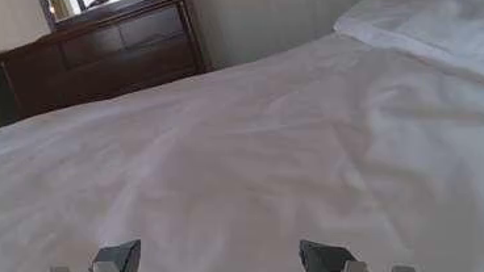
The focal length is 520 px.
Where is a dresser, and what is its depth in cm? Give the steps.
Pixel: (141, 46)
Edges: (8, 83), (195, 30)
Size in the image = √((195 - 8)² + (83 - 30)²) = 194 px
Physical size ≈ 114.8 cm
Distance from the camera = focal length × physical size / size in the image = 520 × 114.8 / 194 = 307.7 cm
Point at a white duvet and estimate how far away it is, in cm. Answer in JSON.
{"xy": [435, 151], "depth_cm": 45.0}
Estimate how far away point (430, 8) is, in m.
0.802
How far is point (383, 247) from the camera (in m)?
0.353
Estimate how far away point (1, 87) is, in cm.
318.4
